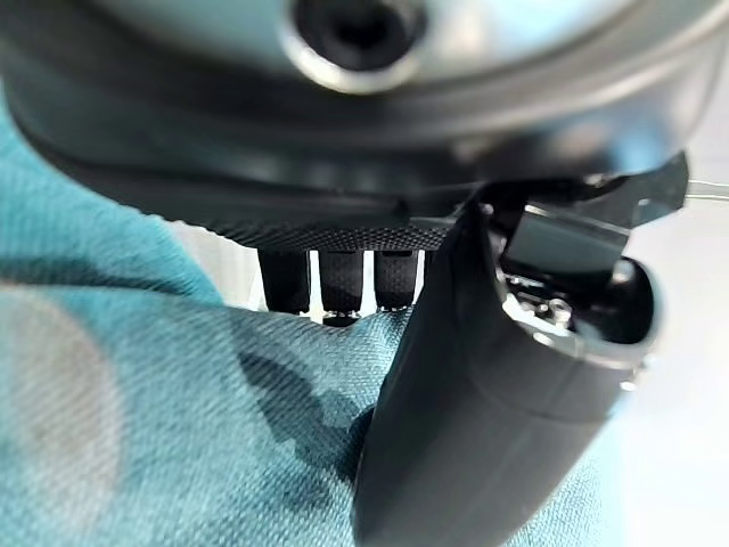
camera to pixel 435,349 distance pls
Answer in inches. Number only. 3
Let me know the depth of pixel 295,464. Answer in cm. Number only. 10
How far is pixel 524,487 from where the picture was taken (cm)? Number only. 8
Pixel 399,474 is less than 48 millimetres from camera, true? No
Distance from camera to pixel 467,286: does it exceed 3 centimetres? Yes
